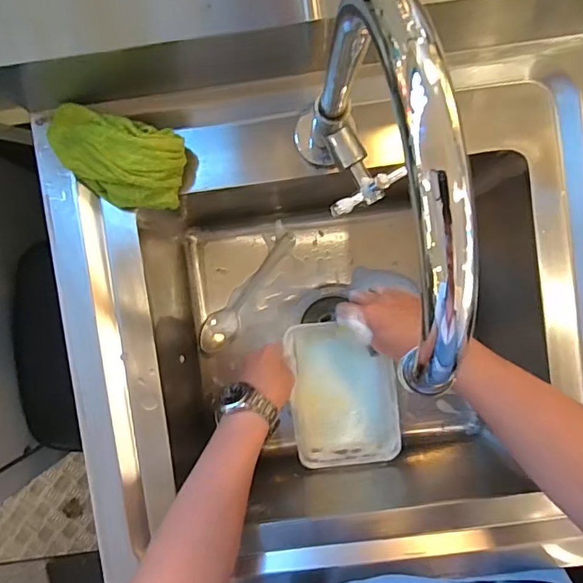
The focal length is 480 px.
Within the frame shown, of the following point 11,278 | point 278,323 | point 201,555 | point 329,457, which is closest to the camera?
point 201,555

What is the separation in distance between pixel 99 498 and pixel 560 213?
0.484 m

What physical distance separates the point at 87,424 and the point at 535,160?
1.517 ft

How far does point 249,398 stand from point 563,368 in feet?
0.931

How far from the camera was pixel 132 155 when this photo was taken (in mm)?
395

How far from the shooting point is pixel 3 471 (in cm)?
74.8

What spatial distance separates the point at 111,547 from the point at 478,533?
35.4 cm

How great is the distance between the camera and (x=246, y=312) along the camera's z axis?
24.85 inches

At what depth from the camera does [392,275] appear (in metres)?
0.623

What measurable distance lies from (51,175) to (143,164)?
94mm

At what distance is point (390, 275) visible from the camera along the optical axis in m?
0.622

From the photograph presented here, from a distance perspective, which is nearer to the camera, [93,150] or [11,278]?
[93,150]

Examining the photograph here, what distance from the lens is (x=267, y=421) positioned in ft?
1.435

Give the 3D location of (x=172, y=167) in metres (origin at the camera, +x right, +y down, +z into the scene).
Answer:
(-0.099, -0.103, 0.405)

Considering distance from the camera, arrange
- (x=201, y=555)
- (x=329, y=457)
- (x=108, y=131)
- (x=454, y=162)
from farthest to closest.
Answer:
(x=329, y=457)
(x=108, y=131)
(x=201, y=555)
(x=454, y=162)

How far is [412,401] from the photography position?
2.047 ft

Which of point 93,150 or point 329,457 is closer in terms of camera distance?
point 93,150

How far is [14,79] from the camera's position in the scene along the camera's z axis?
41.8 cm

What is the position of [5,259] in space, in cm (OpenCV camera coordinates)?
(-48.1, -5.2, 80.4)

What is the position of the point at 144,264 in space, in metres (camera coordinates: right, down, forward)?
(-0.134, -0.024, 0.437)

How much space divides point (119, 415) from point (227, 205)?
0.312 m

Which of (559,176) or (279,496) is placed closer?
(559,176)

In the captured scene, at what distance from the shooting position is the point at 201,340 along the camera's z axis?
23.89 inches
